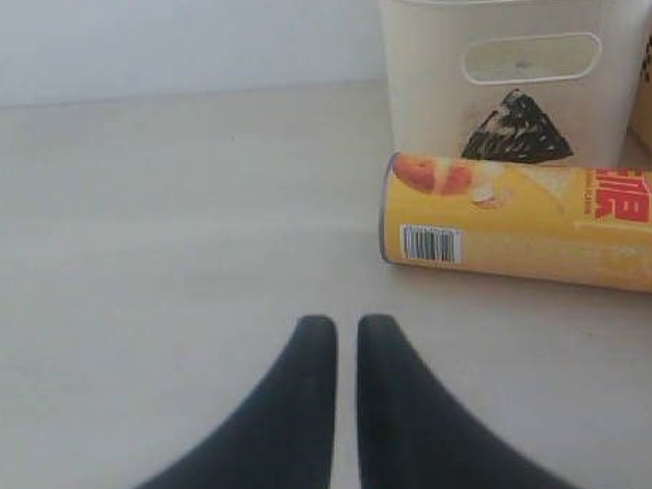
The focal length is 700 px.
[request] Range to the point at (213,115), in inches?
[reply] About 25.7 inches.
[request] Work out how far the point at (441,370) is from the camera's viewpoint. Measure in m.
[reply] Depth: 0.374 meters.
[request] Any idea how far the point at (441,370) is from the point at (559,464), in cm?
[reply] Approximately 7.5 centimeters.
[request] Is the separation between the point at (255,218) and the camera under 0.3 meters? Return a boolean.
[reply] false
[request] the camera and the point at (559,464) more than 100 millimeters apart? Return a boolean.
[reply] true
